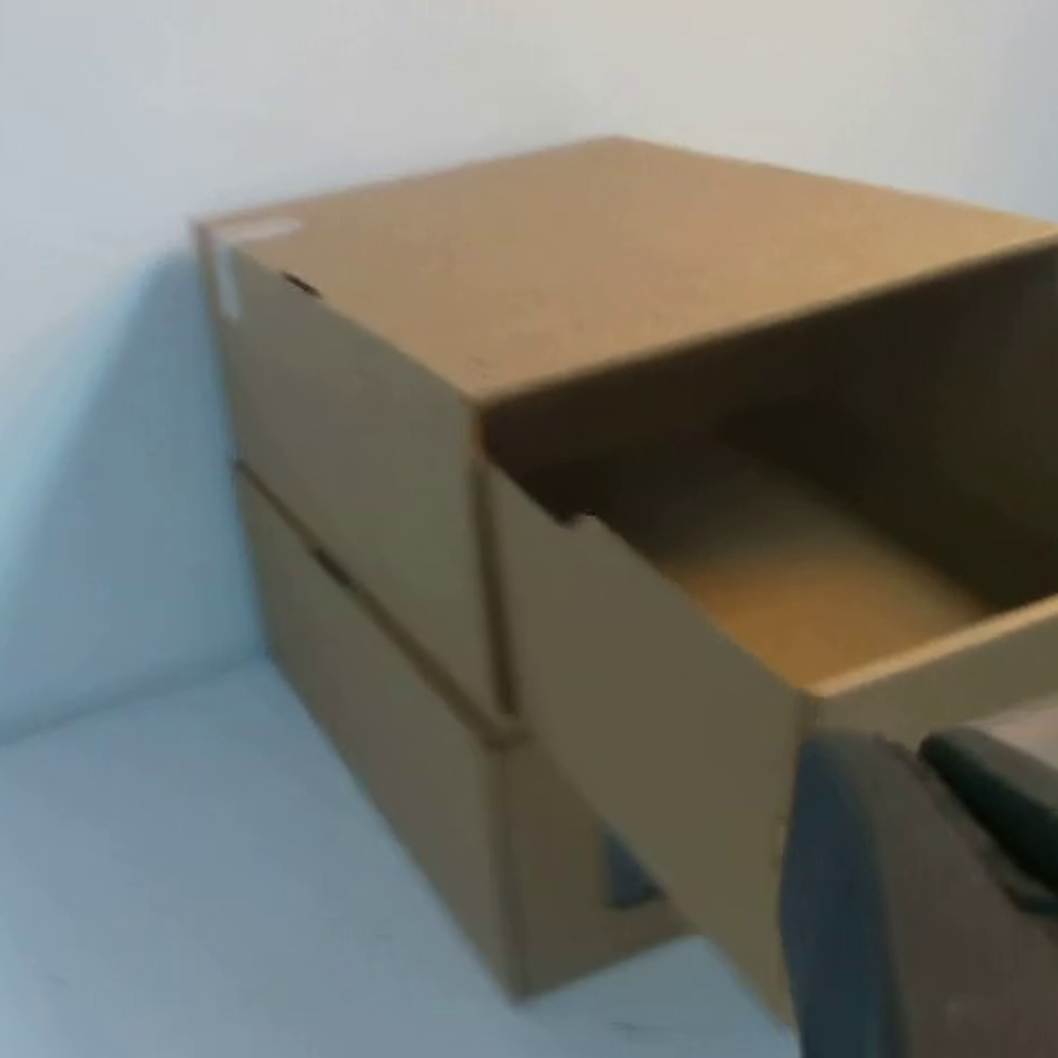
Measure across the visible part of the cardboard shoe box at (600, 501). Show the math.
True span ≈ 29.4 cm
Edges: (439, 676), (889, 192)
Span in the image = sqrt((889 - 439)^2 + (676 - 192)^2) = 661 px
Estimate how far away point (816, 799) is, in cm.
10.8
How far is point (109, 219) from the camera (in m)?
0.697
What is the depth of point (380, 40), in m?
0.712
